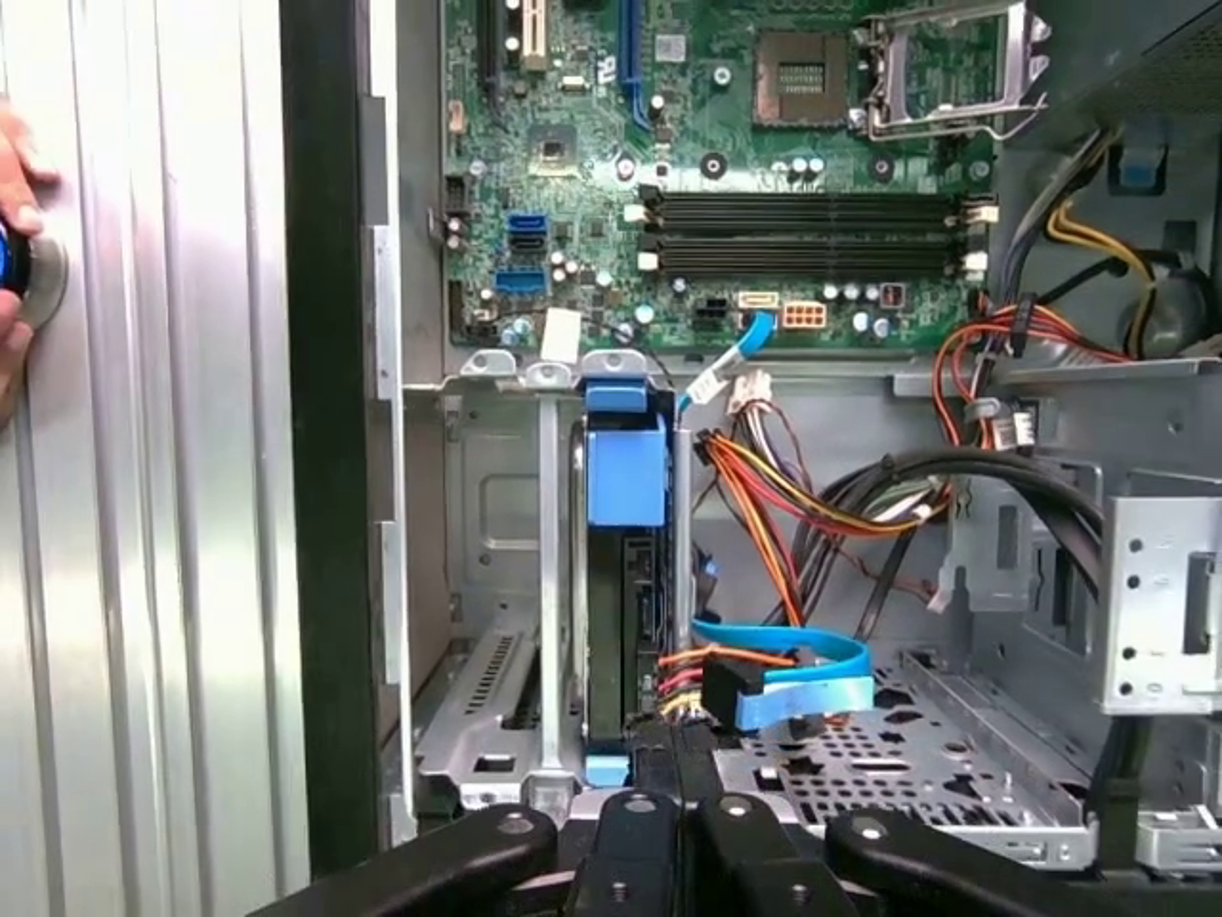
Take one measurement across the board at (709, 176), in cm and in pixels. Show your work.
Physical span: about 24.4 cm
Edge pixels: (447, 176), (990, 176)
Span in pixels = 990 - 447 = 543 px
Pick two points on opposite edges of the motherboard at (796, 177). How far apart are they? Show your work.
Physical span: about 24.5 cm
Edge pixels: (445, 177), (990, 177)
Span in pixels = 990 - 445 = 545 px
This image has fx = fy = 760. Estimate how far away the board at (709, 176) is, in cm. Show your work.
Depth = focal length * physical span / span in pixels = 760 * 24.4 / 543 = 34.2 cm
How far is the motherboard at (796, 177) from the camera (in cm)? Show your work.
Depth = focal length * physical span / span in pixels = 760 * 24.5 / 545 = 34.2 cm
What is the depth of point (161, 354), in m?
0.367
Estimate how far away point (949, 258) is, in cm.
33.7
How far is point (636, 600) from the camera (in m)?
0.219
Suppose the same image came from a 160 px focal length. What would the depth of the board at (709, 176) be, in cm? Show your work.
Depth = focal length * physical span / span in pixels = 160 * 24.4 / 543 = 7.2 cm
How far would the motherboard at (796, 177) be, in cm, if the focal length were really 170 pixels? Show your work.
Depth = focal length * physical span / span in pixels = 170 * 24.5 / 545 = 7.6 cm
